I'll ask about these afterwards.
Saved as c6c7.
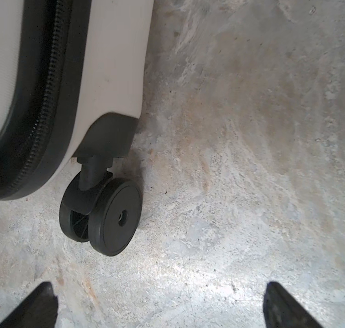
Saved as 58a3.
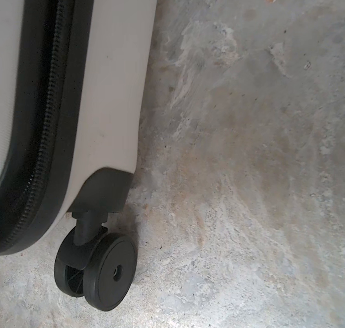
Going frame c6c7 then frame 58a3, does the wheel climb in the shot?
No.

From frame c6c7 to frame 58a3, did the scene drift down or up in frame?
Down.

